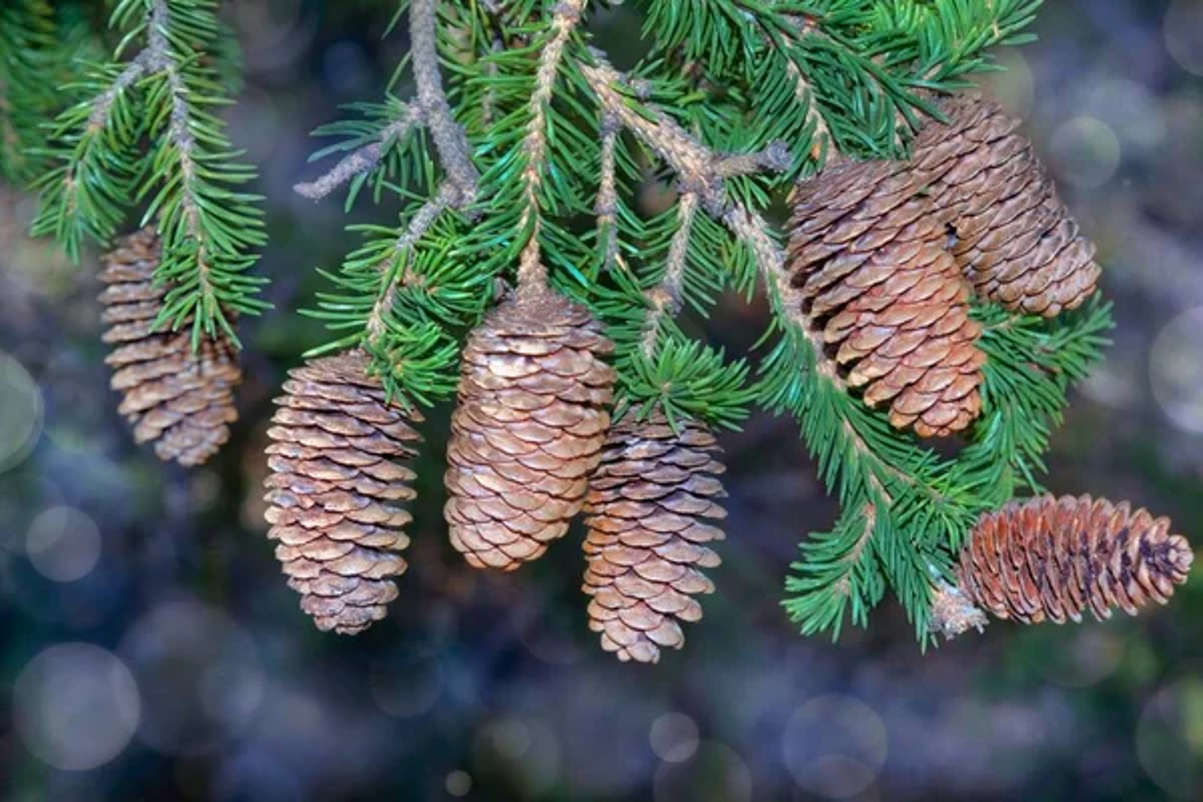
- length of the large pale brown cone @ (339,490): 5 cm
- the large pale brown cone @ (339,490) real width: 3 cm
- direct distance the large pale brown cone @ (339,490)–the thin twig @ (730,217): 9 cm
